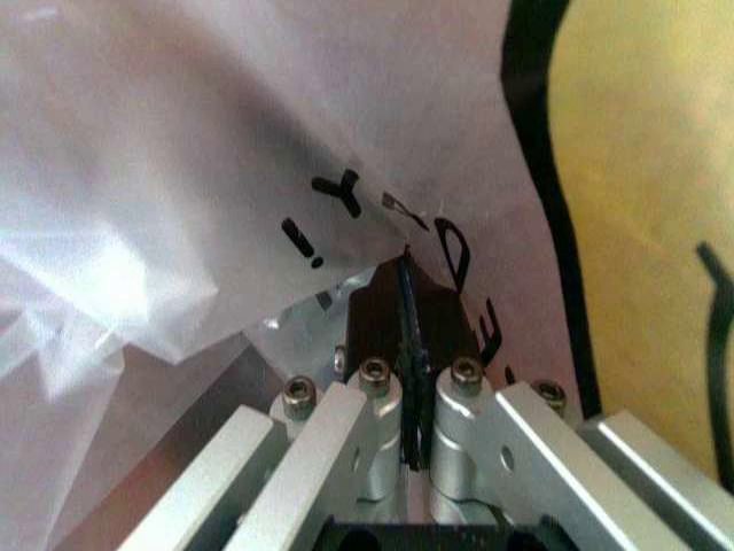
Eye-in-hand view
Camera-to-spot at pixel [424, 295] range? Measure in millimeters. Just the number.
117
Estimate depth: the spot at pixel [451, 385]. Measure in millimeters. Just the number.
91
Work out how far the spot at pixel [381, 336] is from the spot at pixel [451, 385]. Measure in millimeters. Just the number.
24
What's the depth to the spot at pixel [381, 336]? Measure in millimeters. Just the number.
106
